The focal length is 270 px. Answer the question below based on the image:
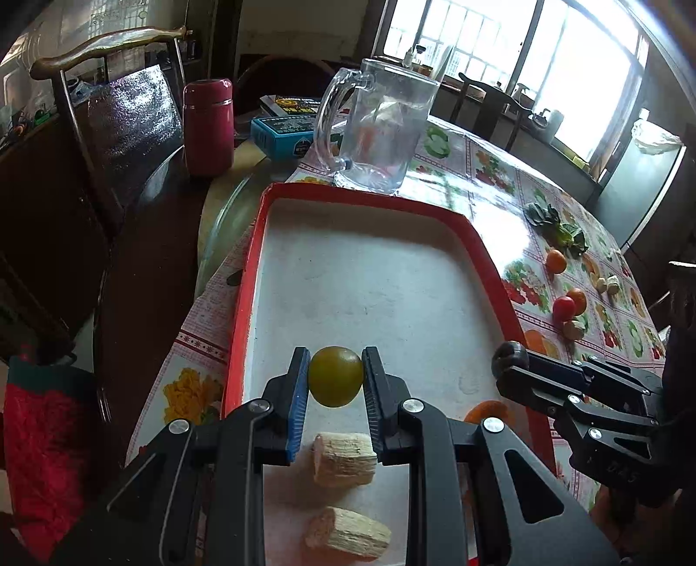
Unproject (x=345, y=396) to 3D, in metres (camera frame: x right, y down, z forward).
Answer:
(0.005, 0.048, 0.110)

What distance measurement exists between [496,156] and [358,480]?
1.846ft

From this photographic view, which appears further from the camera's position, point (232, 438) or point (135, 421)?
point (135, 421)

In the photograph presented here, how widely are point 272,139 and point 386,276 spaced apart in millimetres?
224

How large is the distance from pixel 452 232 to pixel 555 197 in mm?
424

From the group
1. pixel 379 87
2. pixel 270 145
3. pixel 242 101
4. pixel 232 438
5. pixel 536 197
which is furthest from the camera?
pixel 242 101

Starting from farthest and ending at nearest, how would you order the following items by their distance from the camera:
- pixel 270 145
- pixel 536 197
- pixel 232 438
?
pixel 536 197 > pixel 270 145 > pixel 232 438

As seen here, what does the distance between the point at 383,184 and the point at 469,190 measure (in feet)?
0.582

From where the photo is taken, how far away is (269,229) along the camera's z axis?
0.216m

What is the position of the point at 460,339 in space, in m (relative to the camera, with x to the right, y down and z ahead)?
(0.101, 0.043, 0.195)

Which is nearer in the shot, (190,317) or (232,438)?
(232,438)

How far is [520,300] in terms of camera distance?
0.242 m

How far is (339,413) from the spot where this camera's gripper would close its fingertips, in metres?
0.043

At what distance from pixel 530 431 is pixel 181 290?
0.309m

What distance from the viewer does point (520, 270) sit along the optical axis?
27.7cm

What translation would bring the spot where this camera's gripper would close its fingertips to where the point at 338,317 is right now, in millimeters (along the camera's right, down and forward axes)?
(3, -13, 56)

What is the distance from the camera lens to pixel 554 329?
22.7cm

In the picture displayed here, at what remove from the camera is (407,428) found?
7.3 centimetres

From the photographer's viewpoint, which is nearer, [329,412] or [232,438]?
[232,438]

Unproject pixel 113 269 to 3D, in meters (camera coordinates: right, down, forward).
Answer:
(-0.227, -0.017, 0.206)

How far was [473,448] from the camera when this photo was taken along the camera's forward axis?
0.062 metres

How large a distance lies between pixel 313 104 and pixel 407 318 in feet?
1.647

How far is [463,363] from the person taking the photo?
18.1cm

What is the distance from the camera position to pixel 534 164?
119.4 cm

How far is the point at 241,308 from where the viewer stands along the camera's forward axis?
14.4cm

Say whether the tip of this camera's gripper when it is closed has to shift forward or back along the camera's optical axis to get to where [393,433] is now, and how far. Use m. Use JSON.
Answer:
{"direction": "back", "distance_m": 0.060}

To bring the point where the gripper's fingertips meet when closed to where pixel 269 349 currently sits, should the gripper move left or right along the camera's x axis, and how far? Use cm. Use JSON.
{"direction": "left", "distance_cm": 4.1}
